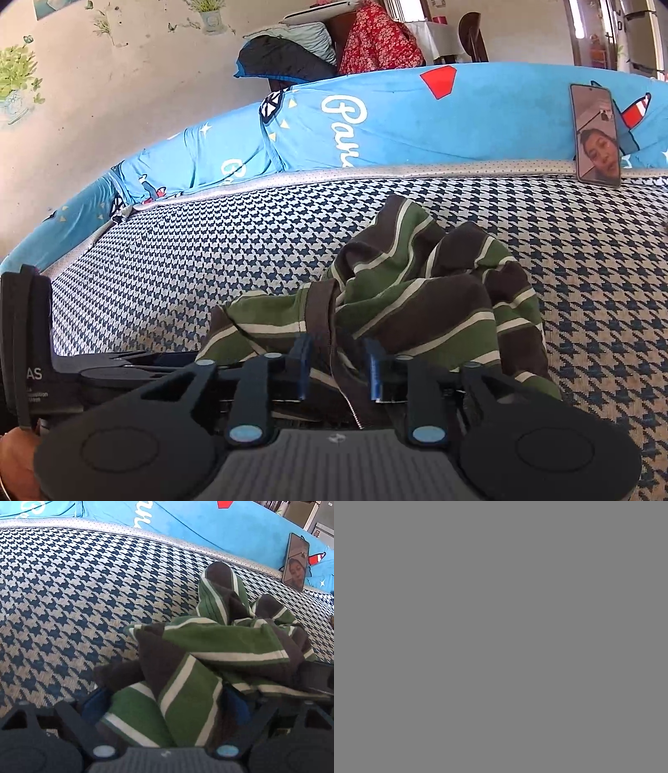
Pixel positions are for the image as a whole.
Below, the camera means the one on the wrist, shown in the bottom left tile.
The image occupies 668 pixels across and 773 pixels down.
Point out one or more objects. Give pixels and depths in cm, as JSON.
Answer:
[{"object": "blue backrest", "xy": [133, 502], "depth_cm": 40.2}, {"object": "shirt", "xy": [220, 649], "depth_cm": 13.7}]

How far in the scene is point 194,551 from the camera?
0.44 meters

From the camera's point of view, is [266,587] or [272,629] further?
[266,587]

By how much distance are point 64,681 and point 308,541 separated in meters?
0.69

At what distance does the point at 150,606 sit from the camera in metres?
0.27

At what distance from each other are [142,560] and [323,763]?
0.36 m

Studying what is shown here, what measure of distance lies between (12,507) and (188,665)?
0.58 meters

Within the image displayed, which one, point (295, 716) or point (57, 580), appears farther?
point (57, 580)

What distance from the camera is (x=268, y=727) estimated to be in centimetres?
7.2

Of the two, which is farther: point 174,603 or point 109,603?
point 174,603

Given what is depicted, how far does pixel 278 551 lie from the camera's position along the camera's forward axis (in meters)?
0.48

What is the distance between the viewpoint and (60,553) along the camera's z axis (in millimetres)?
302

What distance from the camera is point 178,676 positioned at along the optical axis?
0.12 metres

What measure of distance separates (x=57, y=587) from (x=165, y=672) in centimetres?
21.5

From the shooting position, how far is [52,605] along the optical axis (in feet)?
0.75

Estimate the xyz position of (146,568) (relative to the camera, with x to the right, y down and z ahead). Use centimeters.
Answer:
(-3.3, -11.4, 33.0)

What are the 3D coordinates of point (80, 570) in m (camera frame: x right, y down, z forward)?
(-0.129, -0.100, 0.284)

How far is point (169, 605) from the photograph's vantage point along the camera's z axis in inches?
10.99
